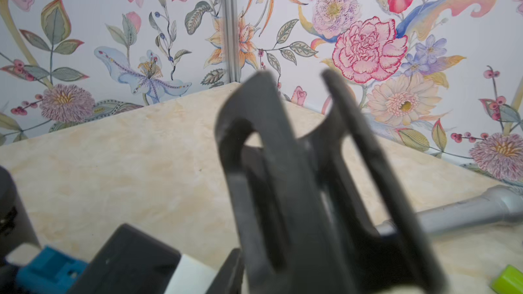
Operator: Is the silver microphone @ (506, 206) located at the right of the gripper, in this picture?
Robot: Yes.
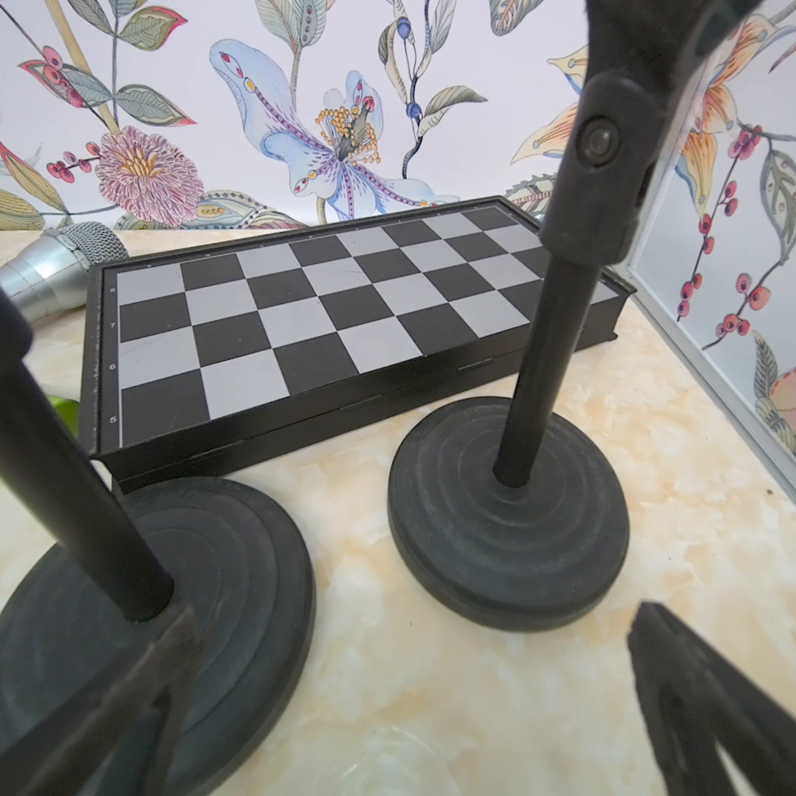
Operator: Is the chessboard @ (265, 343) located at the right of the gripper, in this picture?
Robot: No.
